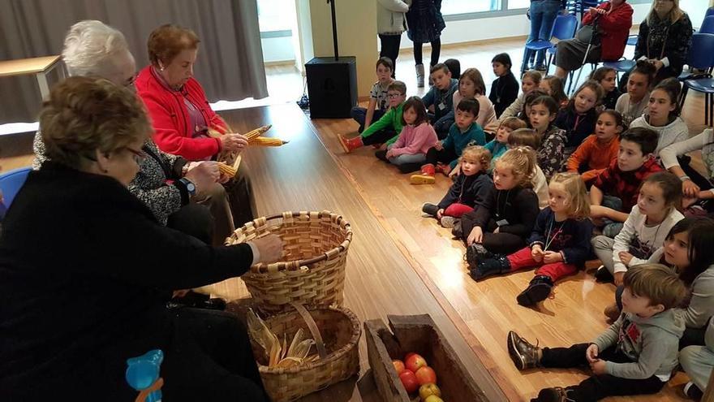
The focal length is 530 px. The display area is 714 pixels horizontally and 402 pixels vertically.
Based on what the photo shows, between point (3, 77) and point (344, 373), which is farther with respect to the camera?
point (3, 77)

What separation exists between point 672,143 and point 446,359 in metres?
2.17

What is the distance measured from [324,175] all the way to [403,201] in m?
0.54

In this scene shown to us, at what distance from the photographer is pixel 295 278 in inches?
68.4

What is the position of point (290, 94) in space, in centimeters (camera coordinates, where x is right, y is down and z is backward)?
(-75, -121, -598)

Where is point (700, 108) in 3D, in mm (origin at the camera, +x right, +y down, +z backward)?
(3043, -819, -4664)

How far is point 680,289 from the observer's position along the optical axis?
66.7 inches

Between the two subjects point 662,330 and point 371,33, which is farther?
point 371,33

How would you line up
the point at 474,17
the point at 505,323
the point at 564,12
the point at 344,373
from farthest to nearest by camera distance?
the point at 474,17
the point at 564,12
the point at 505,323
the point at 344,373

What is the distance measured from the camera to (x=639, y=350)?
1.78 meters

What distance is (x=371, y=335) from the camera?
164 centimetres

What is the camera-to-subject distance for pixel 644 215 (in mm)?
2307

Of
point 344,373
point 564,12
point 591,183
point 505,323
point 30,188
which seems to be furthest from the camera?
point 564,12

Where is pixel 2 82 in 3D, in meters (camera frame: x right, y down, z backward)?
(-3.16, -1.06, -4.70)

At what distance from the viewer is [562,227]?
8.11ft

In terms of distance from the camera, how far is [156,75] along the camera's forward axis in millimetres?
2234

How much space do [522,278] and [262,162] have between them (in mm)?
1983

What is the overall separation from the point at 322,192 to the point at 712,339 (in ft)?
6.82

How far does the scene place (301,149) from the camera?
152 inches

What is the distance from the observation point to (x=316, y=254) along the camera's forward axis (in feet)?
7.11

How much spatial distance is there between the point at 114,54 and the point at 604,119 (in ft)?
8.54

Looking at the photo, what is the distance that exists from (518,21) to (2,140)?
7.57 meters

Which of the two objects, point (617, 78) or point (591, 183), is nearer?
point (591, 183)
